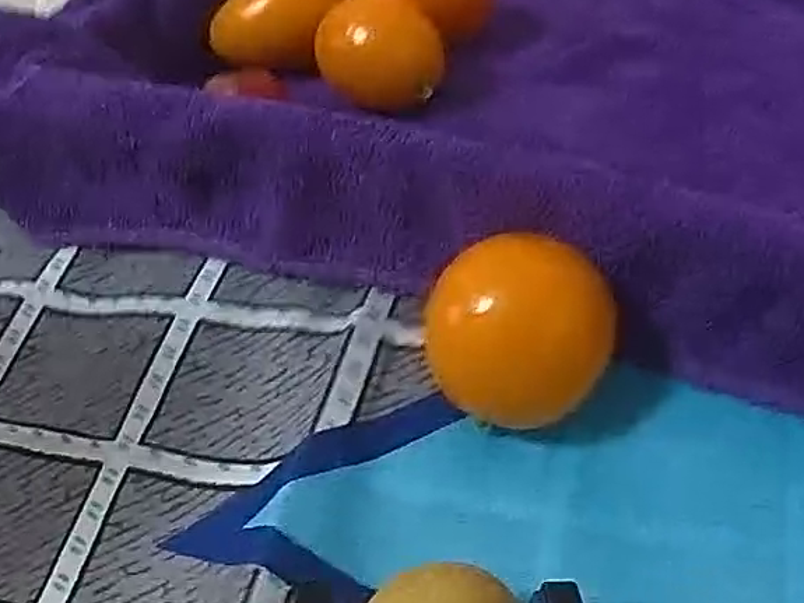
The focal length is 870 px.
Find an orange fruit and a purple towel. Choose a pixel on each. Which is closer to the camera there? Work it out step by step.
Orange fruit: pixel (518, 323), depth ~ 13.8 cm
Purple towel: pixel (704, 90), depth ~ 22.7 cm
Depths: 13.8 < 22.7
Closer to the camera: orange fruit
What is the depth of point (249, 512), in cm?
14.8
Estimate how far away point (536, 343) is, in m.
0.138
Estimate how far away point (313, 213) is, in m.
0.173
